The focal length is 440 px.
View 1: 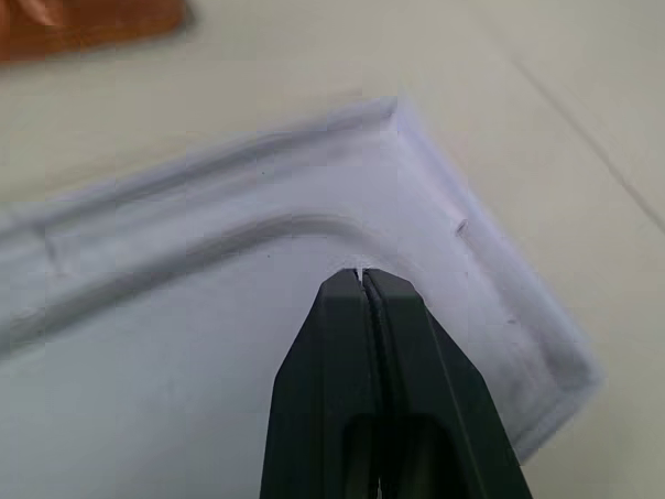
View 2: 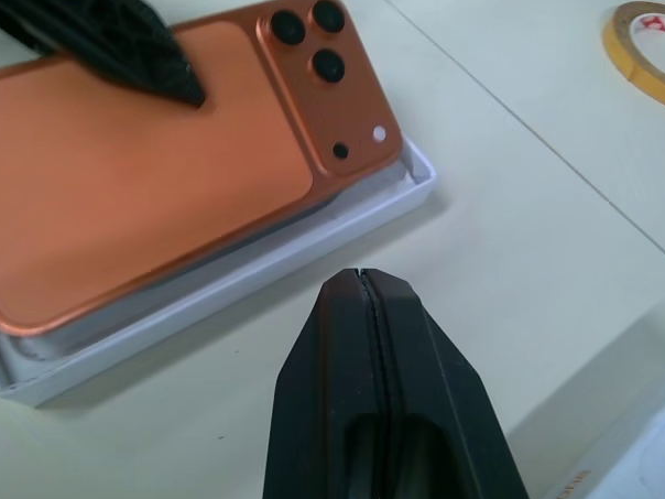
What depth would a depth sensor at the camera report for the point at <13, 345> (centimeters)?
14.8 centimetres
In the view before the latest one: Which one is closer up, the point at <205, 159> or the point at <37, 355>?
the point at <37, 355>
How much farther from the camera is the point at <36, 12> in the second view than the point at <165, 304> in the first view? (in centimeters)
3.0 centimetres
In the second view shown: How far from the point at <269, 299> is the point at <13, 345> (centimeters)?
9.3 centimetres
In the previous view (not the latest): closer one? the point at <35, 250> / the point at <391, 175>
the point at <35, 250>
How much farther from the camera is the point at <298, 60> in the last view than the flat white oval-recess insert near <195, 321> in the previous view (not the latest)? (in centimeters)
7.4 centimetres
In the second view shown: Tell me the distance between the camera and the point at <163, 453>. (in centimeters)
14.4 centimetres
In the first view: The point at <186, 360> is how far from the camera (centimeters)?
8.8 centimetres
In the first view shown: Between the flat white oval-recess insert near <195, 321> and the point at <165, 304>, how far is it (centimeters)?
0.7 centimetres
